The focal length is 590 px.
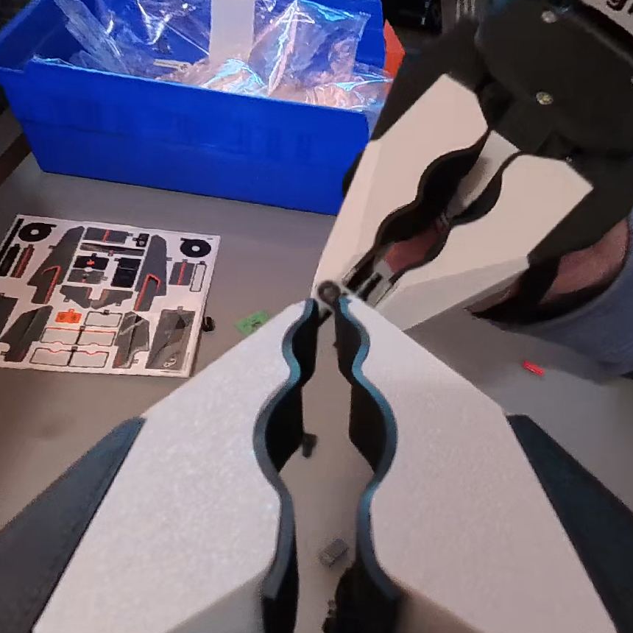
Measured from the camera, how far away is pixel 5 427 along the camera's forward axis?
35.5 cm

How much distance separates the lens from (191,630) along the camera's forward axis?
0.204 feet

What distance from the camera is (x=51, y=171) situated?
526 millimetres

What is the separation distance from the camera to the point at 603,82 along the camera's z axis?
0.214 m

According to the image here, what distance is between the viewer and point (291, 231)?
50.3 cm

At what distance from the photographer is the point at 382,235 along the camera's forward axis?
0.577 feet

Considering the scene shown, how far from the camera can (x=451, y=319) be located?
1.476ft

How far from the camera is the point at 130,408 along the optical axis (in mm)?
371

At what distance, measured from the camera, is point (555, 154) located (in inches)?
8.01
